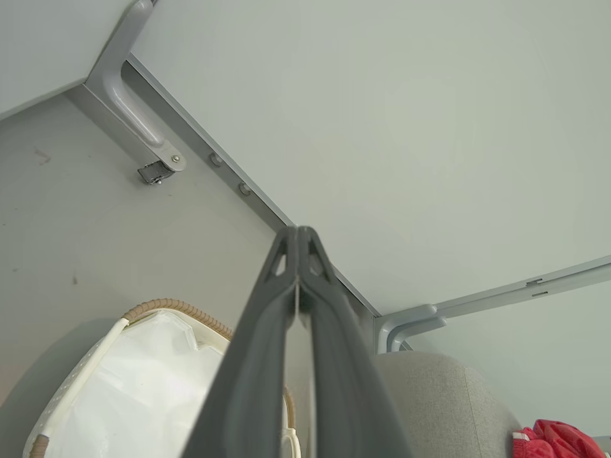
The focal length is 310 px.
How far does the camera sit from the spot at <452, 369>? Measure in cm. The camera is 59.9 centimetres from the spot at <452, 369>.
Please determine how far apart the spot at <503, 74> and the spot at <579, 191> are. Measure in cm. Estimated: 29.0 centimetres.
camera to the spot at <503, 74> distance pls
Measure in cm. It's 49.1 centimetres away.
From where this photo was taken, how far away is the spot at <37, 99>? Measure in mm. The camera is 398 millimetres from the spot at <37, 99>.
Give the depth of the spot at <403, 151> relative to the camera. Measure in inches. 23.8 inches.
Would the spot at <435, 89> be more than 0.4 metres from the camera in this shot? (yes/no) yes
